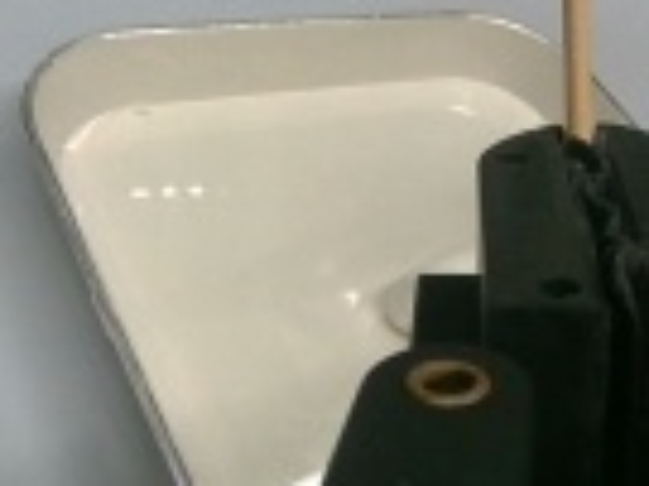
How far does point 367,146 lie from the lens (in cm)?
26.4

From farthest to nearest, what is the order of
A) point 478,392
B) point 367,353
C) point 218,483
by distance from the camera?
1. point 367,353
2. point 218,483
3. point 478,392

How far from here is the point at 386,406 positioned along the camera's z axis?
6.9cm

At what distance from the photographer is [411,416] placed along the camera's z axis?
0.223 feet

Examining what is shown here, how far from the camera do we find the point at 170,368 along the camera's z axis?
0.206 metres

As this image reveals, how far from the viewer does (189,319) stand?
0.214 m

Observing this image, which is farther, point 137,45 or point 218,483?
point 137,45

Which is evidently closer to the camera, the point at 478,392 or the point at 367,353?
the point at 478,392

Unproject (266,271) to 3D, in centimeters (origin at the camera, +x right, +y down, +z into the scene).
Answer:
(-1.1, 0.6, 22.8)

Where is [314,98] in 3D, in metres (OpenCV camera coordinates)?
(-0.002, -0.037, 0.271)

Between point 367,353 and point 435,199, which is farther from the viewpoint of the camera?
point 435,199

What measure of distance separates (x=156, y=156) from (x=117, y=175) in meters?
0.011

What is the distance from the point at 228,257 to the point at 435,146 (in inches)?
2.79

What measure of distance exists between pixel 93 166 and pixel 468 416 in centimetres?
18.1

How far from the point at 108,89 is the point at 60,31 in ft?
0.108

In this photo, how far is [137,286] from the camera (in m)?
0.217

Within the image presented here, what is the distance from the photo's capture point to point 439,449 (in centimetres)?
6.5

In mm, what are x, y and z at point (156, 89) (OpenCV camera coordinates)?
(-38, -36, 251)

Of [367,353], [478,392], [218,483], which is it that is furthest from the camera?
[367,353]

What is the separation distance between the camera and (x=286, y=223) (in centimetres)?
23.9

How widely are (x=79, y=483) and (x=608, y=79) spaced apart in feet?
0.675

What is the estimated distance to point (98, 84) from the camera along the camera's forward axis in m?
0.241
